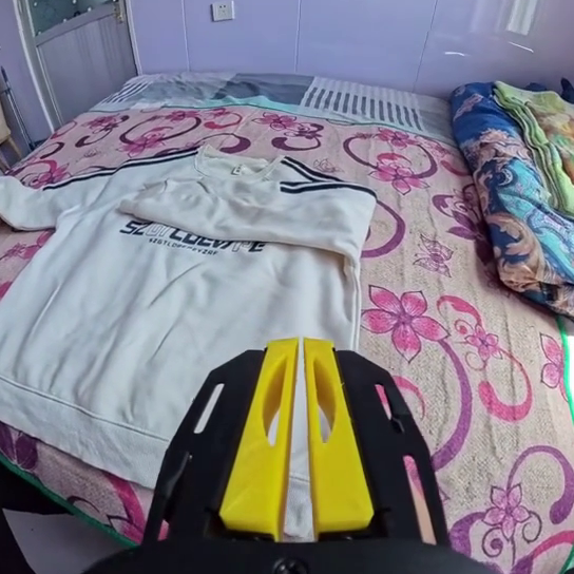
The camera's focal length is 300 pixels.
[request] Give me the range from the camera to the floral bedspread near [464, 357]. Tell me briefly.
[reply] Roughly 348 millimeters.
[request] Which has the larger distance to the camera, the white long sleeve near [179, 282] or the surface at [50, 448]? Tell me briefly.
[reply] It would be the white long sleeve near [179, 282].
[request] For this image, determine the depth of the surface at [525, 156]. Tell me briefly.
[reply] Looks like 539 millimeters.
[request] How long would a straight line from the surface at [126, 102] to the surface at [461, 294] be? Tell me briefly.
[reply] Somewhere around 1277 millimeters.
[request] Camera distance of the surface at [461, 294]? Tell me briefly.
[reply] About 420 millimeters.
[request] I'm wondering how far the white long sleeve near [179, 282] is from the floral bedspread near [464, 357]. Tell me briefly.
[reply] roughly 403 millimeters
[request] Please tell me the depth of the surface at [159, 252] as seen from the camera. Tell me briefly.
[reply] Somewhere near 440 millimeters.
